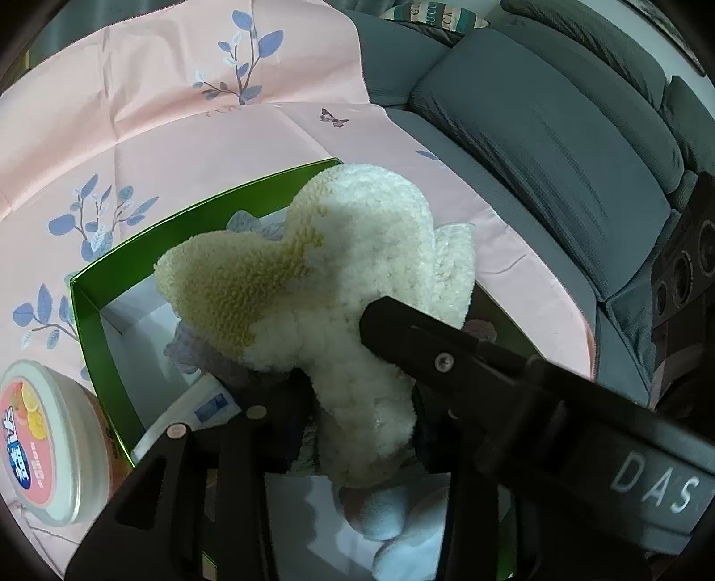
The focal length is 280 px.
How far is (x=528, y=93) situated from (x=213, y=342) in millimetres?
698

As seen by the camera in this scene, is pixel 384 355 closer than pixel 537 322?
Yes

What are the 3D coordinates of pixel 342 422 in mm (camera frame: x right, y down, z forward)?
(-5, 43, 83)

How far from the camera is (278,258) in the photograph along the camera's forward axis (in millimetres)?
87

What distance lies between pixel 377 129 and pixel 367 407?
458 mm

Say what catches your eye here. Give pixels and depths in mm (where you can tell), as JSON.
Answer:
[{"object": "fluffy cream-and-yellow cloth", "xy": [339, 285], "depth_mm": 89}, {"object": "pink printed lid", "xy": [39, 439]}, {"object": "pink floral sheet", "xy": [134, 125]}, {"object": "green box", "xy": [89, 322]}, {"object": "grey sofa", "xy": [558, 134], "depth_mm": 387}]

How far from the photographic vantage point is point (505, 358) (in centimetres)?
5.7

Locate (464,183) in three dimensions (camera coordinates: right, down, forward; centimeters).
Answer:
(18.1, -18.3, 41.5)

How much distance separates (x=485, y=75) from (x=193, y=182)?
2.081ft

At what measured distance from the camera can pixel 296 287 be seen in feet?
0.291

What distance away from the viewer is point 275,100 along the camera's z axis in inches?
14.80

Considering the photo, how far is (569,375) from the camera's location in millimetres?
29

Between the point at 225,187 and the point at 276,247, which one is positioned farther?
the point at 225,187

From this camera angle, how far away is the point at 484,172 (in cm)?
49.7

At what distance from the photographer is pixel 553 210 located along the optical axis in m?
0.434

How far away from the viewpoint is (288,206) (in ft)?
0.636

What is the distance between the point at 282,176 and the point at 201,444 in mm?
161

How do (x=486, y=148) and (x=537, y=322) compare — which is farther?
(x=486, y=148)
